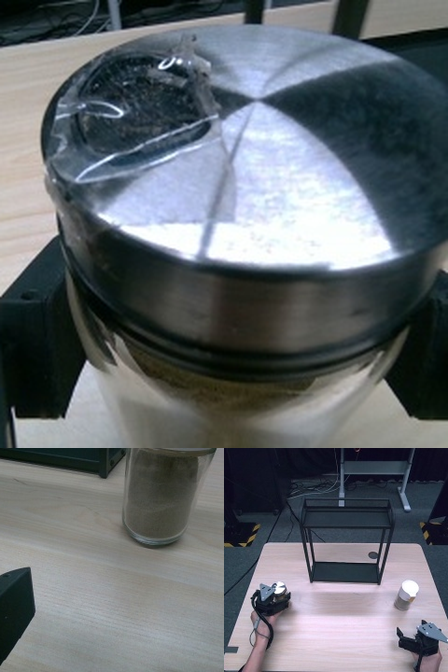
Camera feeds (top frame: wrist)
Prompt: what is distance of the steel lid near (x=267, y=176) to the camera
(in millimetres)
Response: Estimated at 57 mm.

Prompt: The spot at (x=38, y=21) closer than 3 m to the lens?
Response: yes

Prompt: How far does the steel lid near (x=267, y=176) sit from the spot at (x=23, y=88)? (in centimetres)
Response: Just about 32.0 cm.

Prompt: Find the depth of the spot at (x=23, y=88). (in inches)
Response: The depth is 12.2 in.

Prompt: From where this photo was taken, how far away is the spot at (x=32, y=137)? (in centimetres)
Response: The depth is 26.9 cm.

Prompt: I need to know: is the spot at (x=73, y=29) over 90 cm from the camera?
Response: yes

